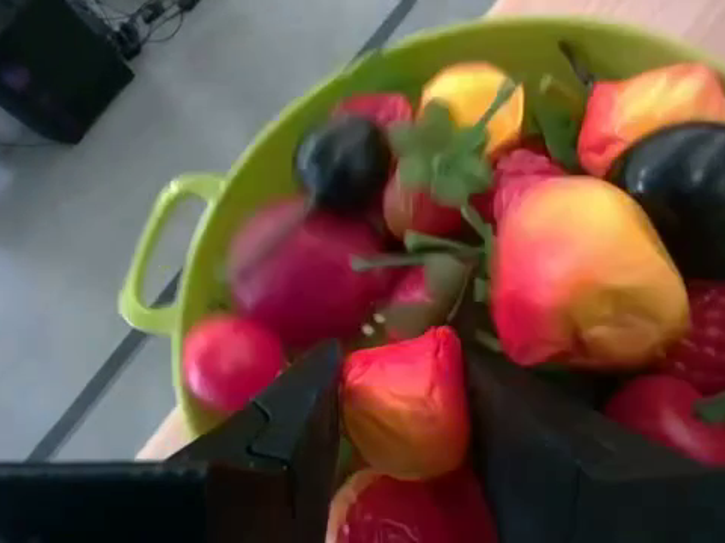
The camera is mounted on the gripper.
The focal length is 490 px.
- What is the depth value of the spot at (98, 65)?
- 2.158 m.
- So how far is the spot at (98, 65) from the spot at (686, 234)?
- 2.578 m.
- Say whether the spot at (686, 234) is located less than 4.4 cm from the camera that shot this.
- Nope.
